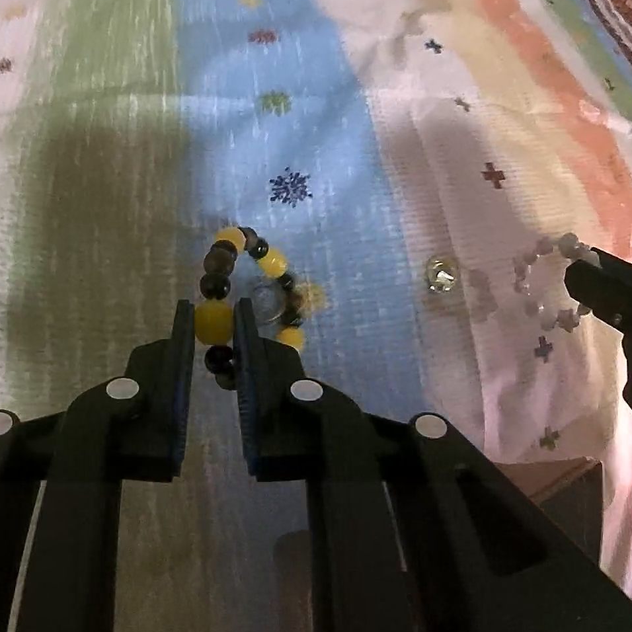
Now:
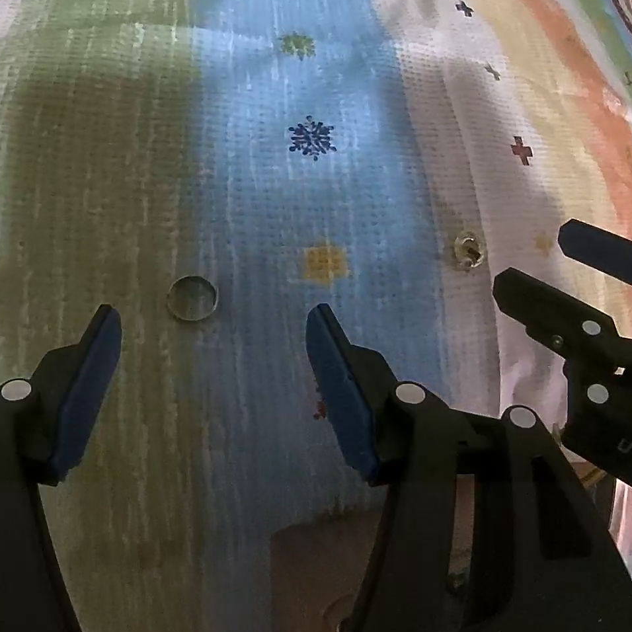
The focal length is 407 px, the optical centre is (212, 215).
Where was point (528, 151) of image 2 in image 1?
[501, 175]
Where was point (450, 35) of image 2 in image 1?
[419, 75]
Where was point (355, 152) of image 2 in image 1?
[331, 197]
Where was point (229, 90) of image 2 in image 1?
[215, 151]
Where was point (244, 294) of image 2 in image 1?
hidden
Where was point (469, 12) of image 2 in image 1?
[438, 49]
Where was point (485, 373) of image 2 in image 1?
[466, 386]
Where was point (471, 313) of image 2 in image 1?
[447, 333]
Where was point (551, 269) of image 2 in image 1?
[530, 284]
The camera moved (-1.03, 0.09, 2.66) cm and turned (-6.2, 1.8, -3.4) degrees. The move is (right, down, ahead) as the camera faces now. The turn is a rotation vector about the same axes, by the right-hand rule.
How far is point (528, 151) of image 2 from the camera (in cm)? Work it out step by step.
Same point in image 1: (501, 175)
Lens distortion: too large to triangulate
Depth ≈ 19.3 cm
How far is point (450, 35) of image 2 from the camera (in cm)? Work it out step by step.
Same point in image 1: (419, 75)
Lens distortion: too large to triangulate
Depth ≈ 21.5 cm
